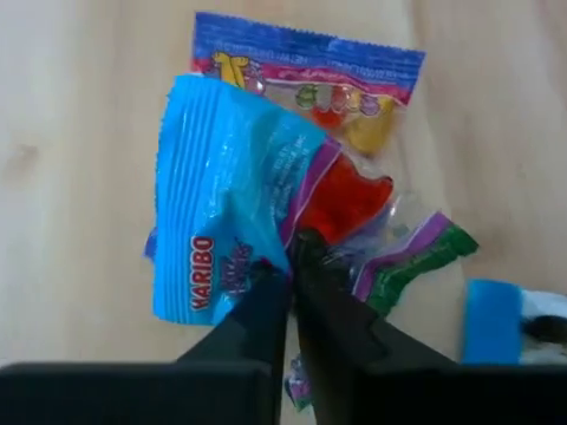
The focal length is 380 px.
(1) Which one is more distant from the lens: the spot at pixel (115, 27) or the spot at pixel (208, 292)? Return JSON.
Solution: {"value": "spot at pixel (115, 27)"}
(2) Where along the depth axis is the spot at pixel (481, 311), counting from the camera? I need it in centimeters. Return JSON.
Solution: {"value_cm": 11.0}
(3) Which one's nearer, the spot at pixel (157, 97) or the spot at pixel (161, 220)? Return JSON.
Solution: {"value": "spot at pixel (161, 220)"}
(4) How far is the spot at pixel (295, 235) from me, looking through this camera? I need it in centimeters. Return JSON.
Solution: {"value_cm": 10.2}
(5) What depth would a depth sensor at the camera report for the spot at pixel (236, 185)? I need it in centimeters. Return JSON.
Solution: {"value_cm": 9.5}
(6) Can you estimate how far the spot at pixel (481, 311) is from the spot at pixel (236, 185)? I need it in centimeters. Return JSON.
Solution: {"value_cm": 7.7}
